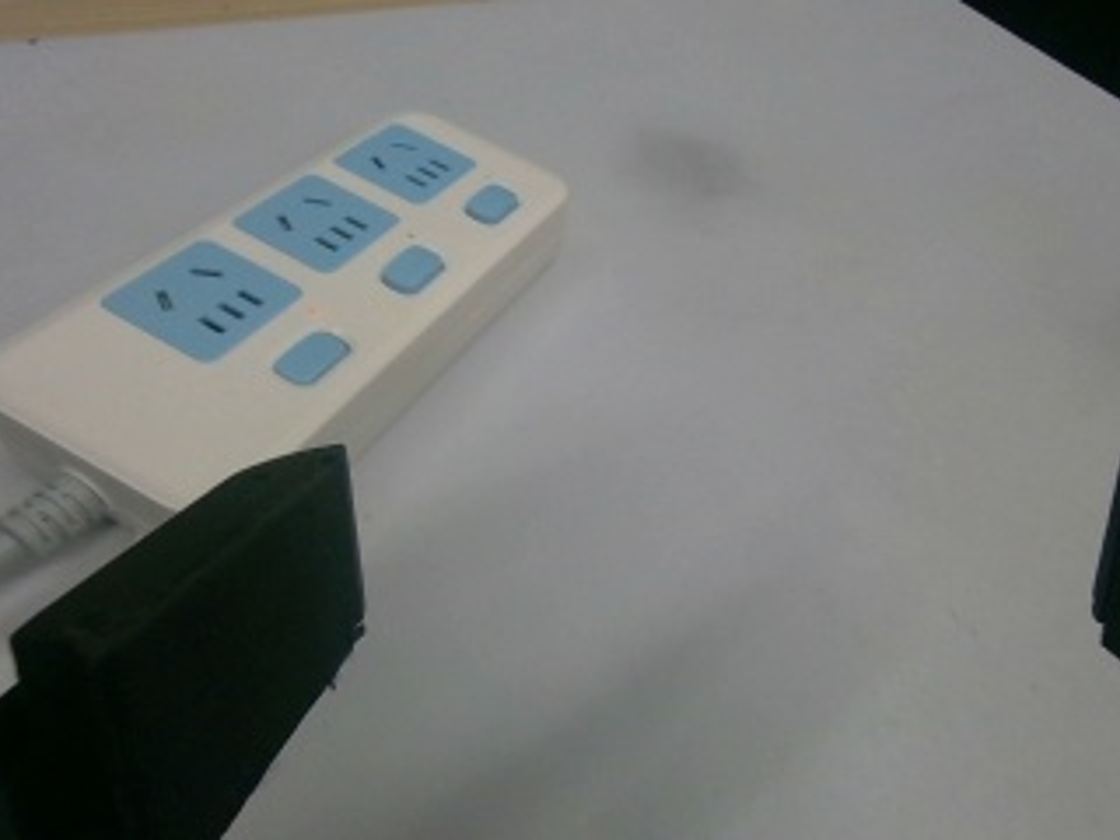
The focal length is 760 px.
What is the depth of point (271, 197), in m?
0.22
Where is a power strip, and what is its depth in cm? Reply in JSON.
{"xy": [264, 341], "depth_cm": 19.0}
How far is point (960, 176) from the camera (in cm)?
40.7
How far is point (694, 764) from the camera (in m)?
0.18
